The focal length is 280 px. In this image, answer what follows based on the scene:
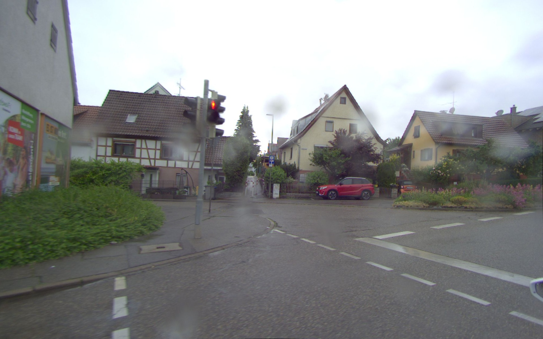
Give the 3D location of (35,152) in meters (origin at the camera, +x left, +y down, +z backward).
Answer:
(7.70, -0.59, -9.02)

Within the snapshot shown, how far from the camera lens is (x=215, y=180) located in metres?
21.4

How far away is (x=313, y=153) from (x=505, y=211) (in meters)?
13.8

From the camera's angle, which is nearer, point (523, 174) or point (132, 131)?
point (132, 131)

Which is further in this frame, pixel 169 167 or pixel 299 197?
pixel 169 167

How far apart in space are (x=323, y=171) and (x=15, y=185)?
18.3 metres

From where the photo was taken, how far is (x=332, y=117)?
26024 millimetres

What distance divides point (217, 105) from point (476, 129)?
99.8ft

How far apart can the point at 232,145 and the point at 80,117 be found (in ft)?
50.0

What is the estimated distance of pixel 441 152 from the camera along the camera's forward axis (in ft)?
89.2

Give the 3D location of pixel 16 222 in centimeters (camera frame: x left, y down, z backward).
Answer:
(465, 88, -504)

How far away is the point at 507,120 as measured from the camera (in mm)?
37275

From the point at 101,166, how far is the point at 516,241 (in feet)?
76.4

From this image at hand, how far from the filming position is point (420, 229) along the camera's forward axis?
7894 mm

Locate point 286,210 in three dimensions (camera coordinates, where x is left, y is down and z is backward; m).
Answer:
(-0.56, 1.67, -12.28)

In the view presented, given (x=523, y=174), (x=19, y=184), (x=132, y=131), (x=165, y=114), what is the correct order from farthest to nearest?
(x=523, y=174) > (x=165, y=114) > (x=132, y=131) > (x=19, y=184)

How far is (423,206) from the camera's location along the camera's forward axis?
13.4 m

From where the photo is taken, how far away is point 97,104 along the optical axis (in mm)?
26807

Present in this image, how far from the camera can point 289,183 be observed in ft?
72.1

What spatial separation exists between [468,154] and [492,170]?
2.20 metres

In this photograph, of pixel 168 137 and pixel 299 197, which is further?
pixel 168 137

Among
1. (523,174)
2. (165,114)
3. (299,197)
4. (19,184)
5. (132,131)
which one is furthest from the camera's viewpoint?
(523,174)

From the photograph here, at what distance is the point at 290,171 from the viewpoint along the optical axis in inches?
992
